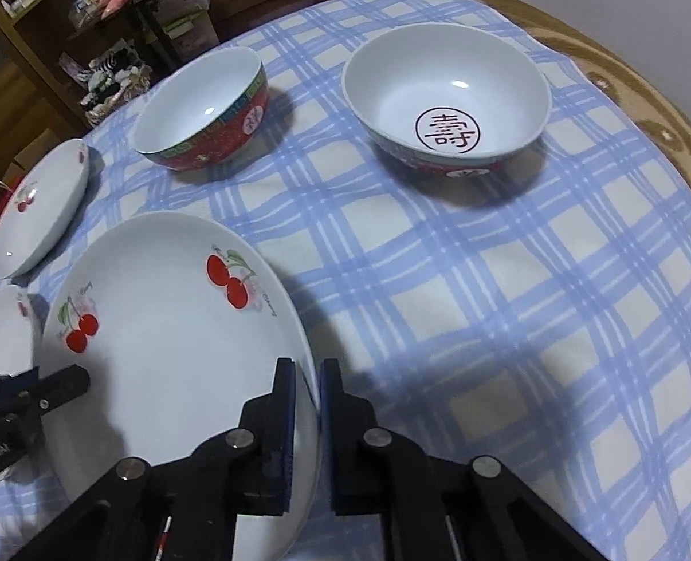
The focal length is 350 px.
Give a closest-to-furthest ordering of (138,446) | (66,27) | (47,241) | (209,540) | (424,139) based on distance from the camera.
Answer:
(209,540) → (138,446) → (424,139) → (47,241) → (66,27)

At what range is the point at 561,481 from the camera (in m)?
0.11

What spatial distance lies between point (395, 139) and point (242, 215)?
103mm

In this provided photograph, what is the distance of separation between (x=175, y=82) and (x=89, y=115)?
1.09 meters

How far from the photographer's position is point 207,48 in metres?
1.22

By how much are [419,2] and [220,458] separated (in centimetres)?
41.8

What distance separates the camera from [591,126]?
18.6 cm

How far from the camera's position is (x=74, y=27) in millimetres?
722

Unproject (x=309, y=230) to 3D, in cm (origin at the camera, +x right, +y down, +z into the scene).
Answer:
(-2.0, -2.7, 19.1)

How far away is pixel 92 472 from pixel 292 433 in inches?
6.10

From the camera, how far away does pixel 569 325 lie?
14.2 cm

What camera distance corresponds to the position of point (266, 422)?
8.4 cm

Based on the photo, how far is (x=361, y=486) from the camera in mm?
68

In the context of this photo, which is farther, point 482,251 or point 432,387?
point 482,251

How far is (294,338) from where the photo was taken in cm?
12.4

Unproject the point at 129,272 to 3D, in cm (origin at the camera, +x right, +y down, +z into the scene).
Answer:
(-11.8, -0.4, 16.8)

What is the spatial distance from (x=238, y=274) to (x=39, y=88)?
1387 mm

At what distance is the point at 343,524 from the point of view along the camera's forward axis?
0.434 ft

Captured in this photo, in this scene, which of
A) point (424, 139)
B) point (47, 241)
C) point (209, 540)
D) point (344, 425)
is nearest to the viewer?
point (209, 540)

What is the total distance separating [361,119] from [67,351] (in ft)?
0.69

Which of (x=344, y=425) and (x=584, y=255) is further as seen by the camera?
(x=584, y=255)

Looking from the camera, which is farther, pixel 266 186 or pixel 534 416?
pixel 266 186

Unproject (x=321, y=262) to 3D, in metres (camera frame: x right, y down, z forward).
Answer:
(-0.012, -0.009, 0.181)
